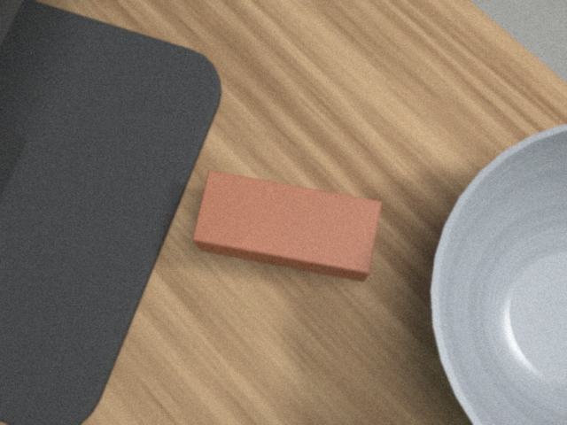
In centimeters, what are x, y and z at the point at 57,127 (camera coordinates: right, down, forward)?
(-12.5, -4.7, 34.5)

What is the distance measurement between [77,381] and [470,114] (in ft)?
0.831

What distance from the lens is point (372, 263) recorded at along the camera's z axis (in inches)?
13.08

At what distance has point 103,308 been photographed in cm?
32.0

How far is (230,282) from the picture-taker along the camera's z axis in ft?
1.087

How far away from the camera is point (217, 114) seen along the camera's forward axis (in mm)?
355

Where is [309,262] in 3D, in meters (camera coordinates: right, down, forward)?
(0.013, 0.024, 0.303)

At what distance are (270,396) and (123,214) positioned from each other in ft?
0.399

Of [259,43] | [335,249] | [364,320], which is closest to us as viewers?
[335,249]

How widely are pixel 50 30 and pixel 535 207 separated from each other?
286mm

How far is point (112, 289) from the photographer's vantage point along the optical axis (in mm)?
322

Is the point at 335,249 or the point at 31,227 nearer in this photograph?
the point at 335,249

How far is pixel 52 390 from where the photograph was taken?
0.310m

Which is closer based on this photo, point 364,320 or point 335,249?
point 335,249

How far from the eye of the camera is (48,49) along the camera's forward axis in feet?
1.171

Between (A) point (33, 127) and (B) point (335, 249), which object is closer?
(B) point (335, 249)

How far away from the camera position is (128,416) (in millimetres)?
316

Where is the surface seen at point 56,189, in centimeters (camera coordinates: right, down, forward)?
(-12.2, -1.2, 33.6)

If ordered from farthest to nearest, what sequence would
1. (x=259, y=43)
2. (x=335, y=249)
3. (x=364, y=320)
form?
1. (x=259, y=43)
2. (x=364, y=320)
3. (x=335, y=249)

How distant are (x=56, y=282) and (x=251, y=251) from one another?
0.105m

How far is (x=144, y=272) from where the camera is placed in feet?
1.064

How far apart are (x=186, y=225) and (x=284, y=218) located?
62 millimetres

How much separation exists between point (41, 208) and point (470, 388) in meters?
0.235
